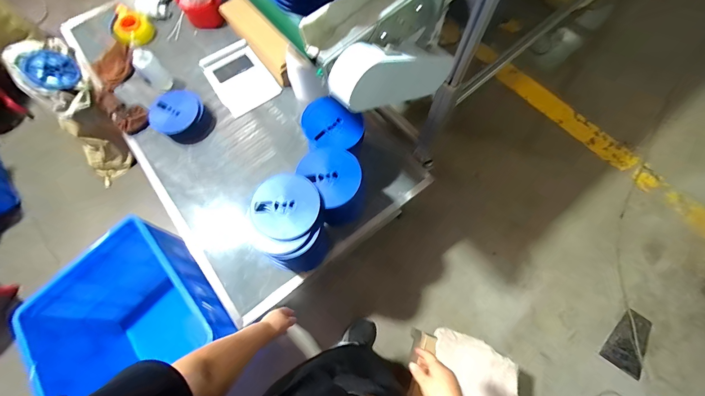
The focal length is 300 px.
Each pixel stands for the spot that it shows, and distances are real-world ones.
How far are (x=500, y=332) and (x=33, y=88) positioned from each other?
217.4 centimetres

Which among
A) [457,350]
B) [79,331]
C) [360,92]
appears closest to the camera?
[360,92]

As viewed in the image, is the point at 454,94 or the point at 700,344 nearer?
the point at 454,94

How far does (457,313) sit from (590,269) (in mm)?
615

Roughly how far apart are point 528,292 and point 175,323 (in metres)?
1.62

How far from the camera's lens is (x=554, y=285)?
1306mm

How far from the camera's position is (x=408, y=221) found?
1349 mm

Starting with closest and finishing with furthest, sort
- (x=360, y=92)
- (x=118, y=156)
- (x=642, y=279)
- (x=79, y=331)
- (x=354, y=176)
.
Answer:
(x=360, y=92) → (x=354, y=176) → (x=79, y=331) → (x=642, y=279) → (x=118, y=156)

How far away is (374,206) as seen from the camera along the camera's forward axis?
39.88 inches

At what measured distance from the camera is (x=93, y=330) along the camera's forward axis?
1.22m

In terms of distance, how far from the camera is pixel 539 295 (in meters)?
1.30

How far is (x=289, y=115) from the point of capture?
1144 mm

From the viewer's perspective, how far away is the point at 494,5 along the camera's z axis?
72.0cm

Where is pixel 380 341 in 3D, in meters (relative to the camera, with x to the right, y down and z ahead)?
(0.122, 0.623, 1.292)

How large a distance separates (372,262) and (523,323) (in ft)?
2.30

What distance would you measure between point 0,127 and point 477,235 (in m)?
2.75

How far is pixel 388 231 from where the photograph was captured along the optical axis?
1.33 metres

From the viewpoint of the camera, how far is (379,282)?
133.7 centimetres

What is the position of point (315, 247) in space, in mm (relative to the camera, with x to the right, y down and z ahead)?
(-119, 160, 967)

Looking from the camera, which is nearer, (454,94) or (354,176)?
(354,176)

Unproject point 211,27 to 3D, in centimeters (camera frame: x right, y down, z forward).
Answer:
(-58.3, -70.7, 123.1)

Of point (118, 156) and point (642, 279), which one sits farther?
point (118, 156)

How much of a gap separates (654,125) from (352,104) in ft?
6.15
